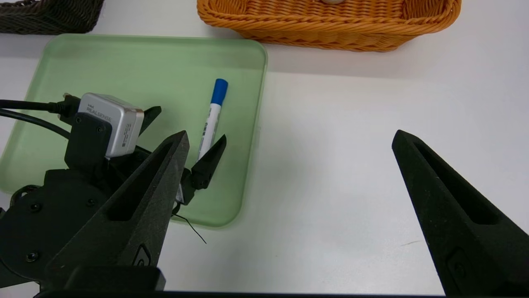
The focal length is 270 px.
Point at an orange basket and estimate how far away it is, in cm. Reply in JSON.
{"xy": [357, 25], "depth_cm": 29.1}
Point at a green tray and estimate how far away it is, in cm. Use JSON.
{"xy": [153, 70], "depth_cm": 41.6}
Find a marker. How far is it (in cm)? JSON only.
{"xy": [221, 84], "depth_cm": 37.5}
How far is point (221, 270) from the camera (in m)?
0.325
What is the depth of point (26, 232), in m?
0.168
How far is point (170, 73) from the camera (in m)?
0.410
